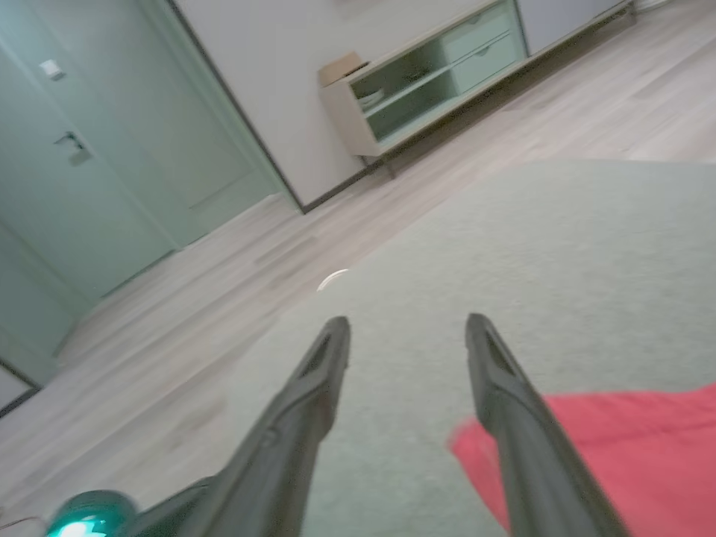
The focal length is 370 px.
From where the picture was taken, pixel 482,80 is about 6.4 feet away.
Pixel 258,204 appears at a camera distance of 9.7 feet.
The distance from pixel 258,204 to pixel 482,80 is 5.9 feet.
